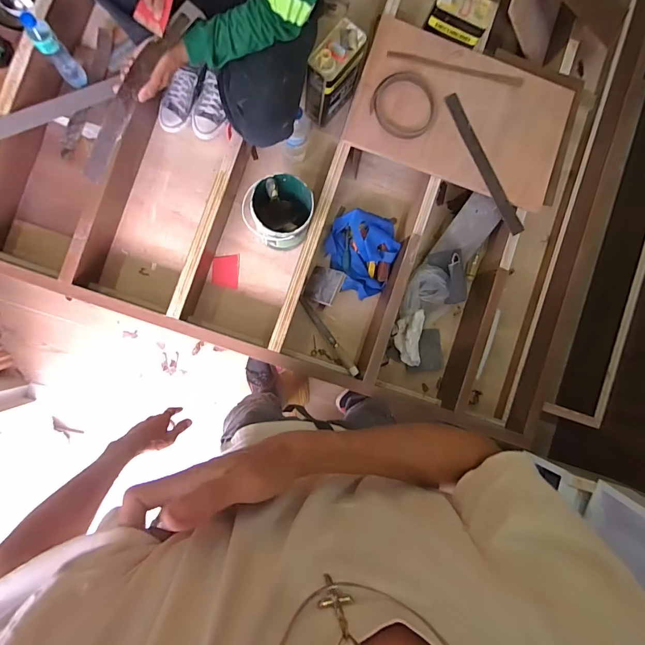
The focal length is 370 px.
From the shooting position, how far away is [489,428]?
112.3 cm

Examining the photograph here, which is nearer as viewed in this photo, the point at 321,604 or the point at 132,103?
the point at 321,604

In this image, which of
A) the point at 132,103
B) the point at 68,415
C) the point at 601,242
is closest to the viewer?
the point at 132,103

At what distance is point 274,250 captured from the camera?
121.6cm

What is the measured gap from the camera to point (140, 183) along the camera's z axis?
1.167 m

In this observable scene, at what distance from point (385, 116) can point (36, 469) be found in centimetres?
174.1

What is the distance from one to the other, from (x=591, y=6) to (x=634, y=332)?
109.1cm

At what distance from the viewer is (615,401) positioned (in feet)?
4.180

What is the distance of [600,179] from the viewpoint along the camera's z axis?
1.177m

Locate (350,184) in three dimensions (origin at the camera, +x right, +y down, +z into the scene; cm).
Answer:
(9.5, -46.6, 124.8)

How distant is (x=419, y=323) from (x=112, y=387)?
113.6 centimetres

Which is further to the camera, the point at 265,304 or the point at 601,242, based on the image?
the point at 601,242

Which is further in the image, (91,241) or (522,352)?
(522,352)

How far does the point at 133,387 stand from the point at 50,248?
0.552m

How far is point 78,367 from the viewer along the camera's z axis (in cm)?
136.2

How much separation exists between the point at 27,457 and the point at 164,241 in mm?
983

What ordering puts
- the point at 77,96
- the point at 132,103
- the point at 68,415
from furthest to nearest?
the point at 68,415
the point at 77,96
the point at 132,103

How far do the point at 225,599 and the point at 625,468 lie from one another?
145.2 cm

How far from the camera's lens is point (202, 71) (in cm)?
109.9

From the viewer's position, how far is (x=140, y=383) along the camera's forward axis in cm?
136.2

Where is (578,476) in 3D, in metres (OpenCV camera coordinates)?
(0.709, 0.426, 1.021)

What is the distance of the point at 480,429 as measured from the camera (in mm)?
1113

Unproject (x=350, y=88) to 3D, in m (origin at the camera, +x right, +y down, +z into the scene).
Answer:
(0.086, -0.729, 1.149)
